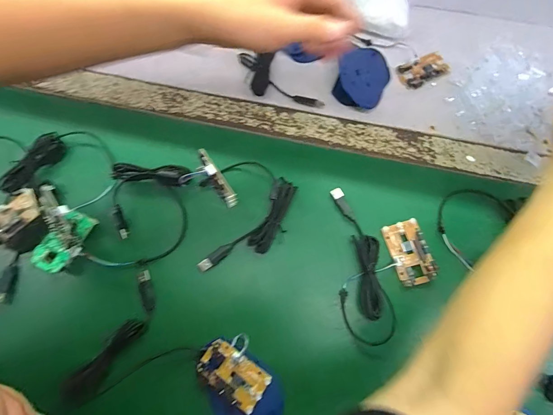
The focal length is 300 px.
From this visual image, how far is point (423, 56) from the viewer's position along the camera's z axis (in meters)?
0.475

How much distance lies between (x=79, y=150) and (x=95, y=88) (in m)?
0.105

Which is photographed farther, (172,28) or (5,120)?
(5,120)

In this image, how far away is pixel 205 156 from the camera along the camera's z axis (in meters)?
0.390

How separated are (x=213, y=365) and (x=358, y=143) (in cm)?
34.5

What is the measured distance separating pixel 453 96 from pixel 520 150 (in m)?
0.120

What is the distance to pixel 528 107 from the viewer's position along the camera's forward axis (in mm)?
447

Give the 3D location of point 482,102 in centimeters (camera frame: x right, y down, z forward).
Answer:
(30.3, -15.4, 44.7)

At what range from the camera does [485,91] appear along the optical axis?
451 millimetres

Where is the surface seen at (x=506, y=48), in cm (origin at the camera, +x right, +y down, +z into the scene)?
(36.2, -25.0, 47.8)

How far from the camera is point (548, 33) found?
1.611 ft

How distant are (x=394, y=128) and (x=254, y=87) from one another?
0.216 meters

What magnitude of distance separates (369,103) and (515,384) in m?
0.359

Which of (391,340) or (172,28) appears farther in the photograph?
(391,340)

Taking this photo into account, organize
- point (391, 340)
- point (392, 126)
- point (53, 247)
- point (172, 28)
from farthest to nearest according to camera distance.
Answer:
point (392, 126) > point (53, 247) > point (391, 340) > point (172, 28)

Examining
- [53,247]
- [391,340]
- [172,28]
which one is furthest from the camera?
[53,247]

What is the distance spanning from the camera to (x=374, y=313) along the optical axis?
36.1cm

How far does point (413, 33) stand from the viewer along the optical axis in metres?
0.487

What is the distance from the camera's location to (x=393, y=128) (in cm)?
44.3

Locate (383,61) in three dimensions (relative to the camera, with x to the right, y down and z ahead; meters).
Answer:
(0.168, -0.229, 0.477)

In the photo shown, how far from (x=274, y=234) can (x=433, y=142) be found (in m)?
0.264

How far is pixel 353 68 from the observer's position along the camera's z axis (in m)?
0.448
